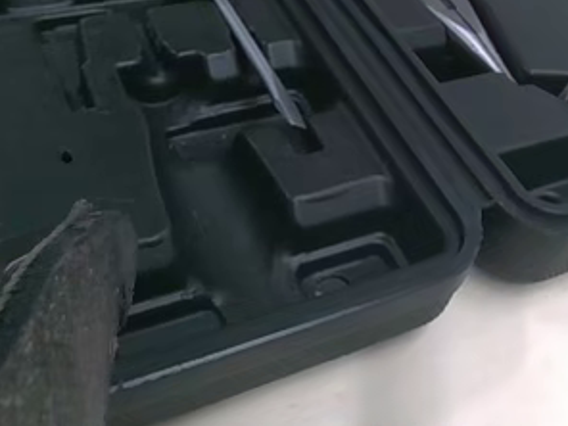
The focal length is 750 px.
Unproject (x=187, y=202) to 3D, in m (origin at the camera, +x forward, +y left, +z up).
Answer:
(0.196, 0.024, 0.003)

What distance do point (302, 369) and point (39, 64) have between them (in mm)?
109

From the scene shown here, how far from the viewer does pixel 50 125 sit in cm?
19.3

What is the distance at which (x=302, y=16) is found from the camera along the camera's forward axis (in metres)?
0.227

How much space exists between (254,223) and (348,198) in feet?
0.084

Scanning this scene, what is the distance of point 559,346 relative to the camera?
7.49 inches

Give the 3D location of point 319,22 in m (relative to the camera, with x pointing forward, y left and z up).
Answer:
(0.223, -0.011, 0.057)

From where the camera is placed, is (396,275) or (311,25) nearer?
(396,275)

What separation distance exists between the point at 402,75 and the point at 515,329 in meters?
0.075

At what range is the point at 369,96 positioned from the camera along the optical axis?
0.671ft

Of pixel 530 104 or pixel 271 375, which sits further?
pixel 530 104

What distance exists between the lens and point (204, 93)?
0.713ft

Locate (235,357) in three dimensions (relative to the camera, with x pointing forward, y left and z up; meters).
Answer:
(0.154, 0.009, -0.028)

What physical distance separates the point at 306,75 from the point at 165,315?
8.4 centimetres

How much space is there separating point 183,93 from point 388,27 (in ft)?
0.207

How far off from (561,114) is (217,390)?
0.404 feet

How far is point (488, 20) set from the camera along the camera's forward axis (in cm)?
24.0

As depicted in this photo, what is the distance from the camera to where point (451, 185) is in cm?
18.6

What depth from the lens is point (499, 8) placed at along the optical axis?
0.242 meters

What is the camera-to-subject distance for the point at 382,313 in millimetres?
167
